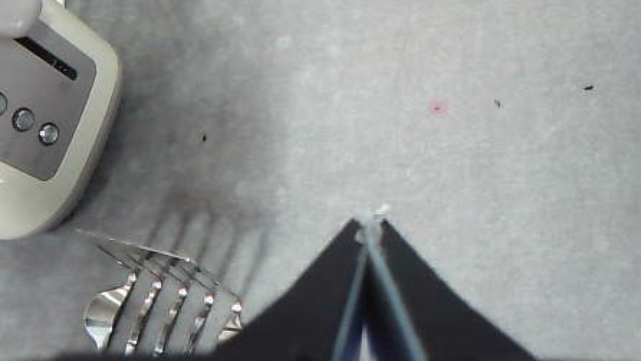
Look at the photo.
> How much left-right adjustment before the fingers are lined up with the rack at pixel [160, 296]?
1) 0.131 m right
2) 0.131 m left
2
> How far is it, along the gripper's heading, from the fingertips to the rack at pixel [160, 296]?
1) 0.207 m
2) 0.096 m
3) 0.141 m
4) 0.065 m
1
> From the gripper's perspective, how far above or below its aim is the rack at pixel [160, 296]?
1) 0.176 m down
2) 0.176 m up
1
